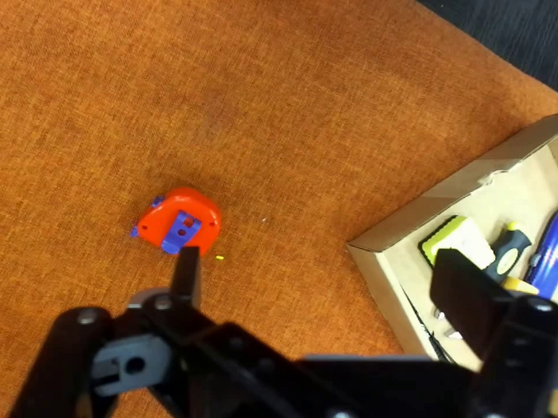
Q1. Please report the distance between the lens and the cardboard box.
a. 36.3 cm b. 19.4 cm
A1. a

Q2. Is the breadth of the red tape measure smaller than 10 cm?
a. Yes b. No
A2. a

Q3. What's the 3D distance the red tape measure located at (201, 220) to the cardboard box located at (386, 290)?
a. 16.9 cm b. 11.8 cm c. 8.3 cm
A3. a

